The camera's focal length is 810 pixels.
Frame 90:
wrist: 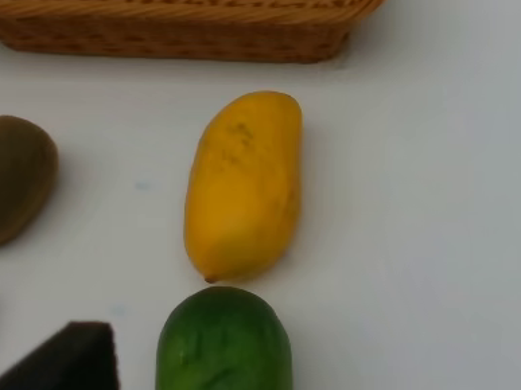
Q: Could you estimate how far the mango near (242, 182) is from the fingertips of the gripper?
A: 293 mm
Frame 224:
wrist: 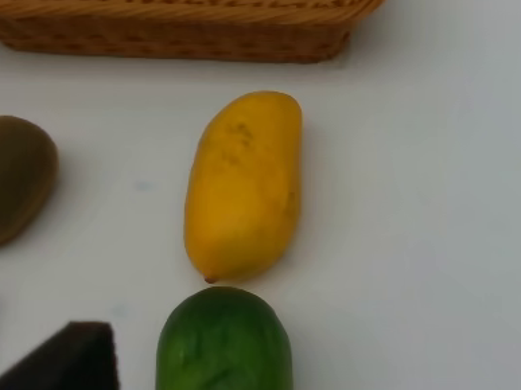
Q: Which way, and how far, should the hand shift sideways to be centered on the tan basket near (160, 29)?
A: 121 mm to the left
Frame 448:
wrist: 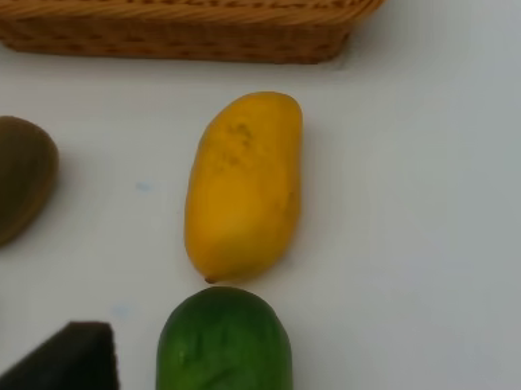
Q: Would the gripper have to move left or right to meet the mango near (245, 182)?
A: left
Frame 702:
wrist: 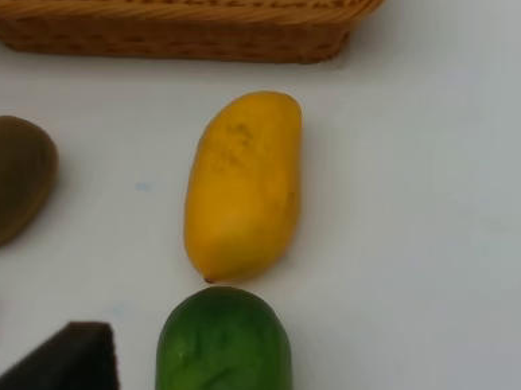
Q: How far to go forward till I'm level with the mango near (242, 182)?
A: 272 mm
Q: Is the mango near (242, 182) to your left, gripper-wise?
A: yes
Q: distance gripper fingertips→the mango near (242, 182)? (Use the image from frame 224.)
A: 294 mm
